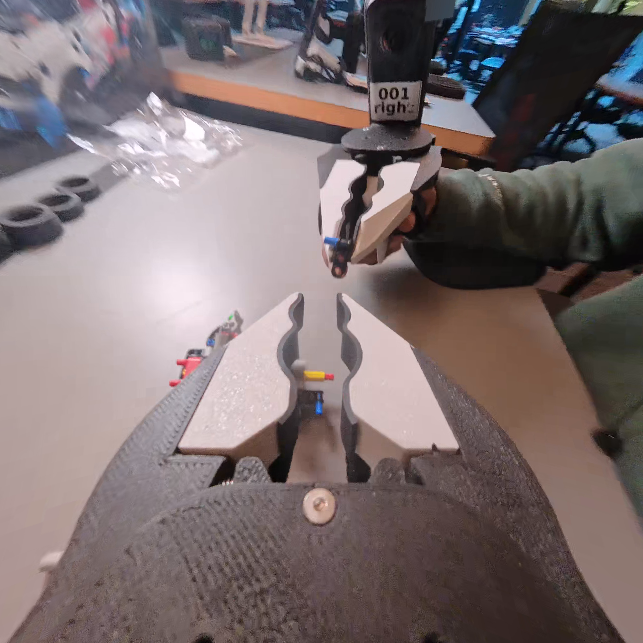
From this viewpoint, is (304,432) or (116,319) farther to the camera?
(116,319)

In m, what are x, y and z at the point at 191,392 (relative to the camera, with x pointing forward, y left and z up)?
(0.078, 0.037, -0.020)

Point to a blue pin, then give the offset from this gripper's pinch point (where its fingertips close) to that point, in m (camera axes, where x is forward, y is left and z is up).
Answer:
(330, 240), offset (0.003, -0.005, 0.032)

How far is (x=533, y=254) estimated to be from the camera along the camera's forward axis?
0.337 m

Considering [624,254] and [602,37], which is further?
[602,37]

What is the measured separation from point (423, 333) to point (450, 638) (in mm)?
251

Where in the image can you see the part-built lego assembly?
[208, 348]

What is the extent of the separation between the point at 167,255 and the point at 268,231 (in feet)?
0.391

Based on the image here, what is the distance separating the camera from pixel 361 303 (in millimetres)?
287

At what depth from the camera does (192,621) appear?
0.124ft

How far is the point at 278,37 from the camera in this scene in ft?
3.397

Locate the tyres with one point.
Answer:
(52, 205)

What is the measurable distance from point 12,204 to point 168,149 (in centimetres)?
20.9

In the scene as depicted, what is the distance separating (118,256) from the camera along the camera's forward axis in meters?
0.280

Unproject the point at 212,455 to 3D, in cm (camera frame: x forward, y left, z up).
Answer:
(6.3, 2.5, -3.1)

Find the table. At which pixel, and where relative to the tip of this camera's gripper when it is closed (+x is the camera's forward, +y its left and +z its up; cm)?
(139, 295), offset (10.0, 17.0, 1.0)

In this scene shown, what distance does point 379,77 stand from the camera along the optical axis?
8.02 inches

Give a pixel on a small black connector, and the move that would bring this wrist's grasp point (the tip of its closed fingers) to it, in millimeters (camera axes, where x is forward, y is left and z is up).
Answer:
[339, 268], offset (8, -11, 17)

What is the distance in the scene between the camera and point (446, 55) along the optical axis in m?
3.809

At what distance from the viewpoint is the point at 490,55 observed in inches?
155.21

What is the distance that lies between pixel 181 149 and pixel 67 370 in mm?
379
